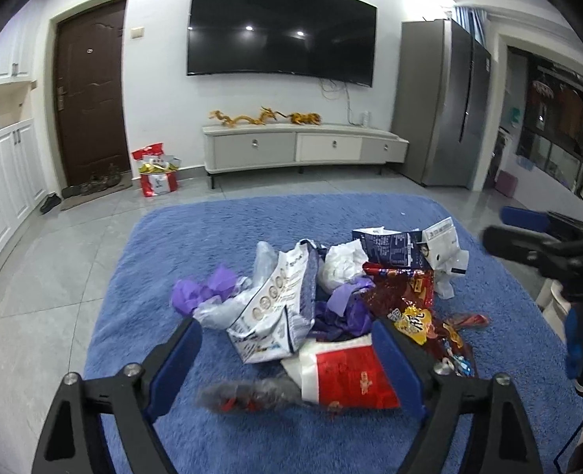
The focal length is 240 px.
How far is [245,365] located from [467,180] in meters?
3.055

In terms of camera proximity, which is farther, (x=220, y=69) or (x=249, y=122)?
(x=249, y=122)

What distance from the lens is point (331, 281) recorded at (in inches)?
9.33

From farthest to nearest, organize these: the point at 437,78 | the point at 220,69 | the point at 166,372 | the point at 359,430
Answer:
the point at 437,78 > the point at 220,69 > the point at 359,430 > the point at 166,372

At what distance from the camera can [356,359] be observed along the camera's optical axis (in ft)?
0.463

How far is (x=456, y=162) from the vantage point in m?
1.999

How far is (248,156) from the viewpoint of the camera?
5.196 feet

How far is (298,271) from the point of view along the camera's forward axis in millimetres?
203

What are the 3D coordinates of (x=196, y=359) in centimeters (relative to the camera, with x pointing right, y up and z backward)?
(-8.0, -10.3, -17.4)

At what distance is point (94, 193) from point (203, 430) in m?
2.280

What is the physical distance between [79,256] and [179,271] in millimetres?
1235

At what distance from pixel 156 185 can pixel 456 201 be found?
2.513 meters

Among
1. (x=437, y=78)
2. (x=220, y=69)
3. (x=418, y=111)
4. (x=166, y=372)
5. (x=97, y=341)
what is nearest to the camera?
(x=166, y=372)

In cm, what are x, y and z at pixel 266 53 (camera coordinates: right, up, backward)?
(-17.6, 135.3, -139.1)

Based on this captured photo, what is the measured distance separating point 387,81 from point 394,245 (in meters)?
2.438

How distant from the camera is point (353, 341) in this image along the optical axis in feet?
0.496

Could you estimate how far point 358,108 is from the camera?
1983 mm

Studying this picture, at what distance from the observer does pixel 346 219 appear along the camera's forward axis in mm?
382

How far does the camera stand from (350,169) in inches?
84.48

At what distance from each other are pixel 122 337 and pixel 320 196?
38.0 centimetres

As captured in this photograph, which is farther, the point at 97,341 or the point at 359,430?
the point at 97,341

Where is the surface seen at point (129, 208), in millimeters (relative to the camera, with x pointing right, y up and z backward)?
(-1100, 210, -1372)

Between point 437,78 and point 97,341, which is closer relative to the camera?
point 97,341
